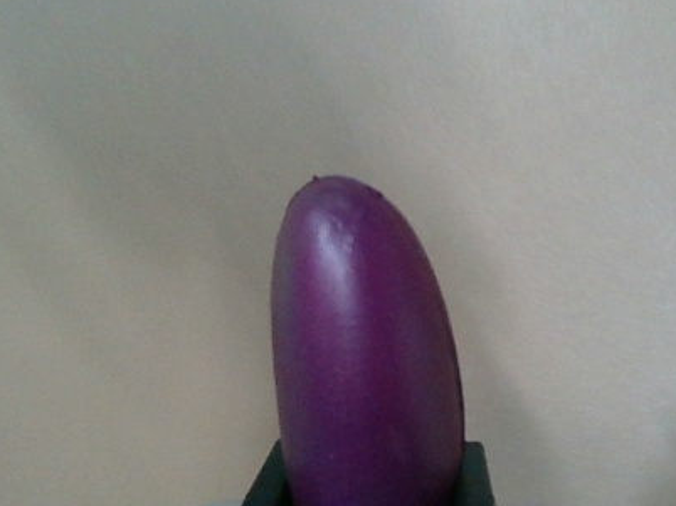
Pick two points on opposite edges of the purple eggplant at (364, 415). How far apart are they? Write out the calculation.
Real span: about 3.9 cm
Endpoints: (279, 417), (461, 413)
Span in the image = sqrt((461 - 279)^2 + (417 - 413)^2) = 182 px
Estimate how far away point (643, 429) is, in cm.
22.8
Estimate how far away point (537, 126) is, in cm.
22.5
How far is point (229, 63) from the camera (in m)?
0.24
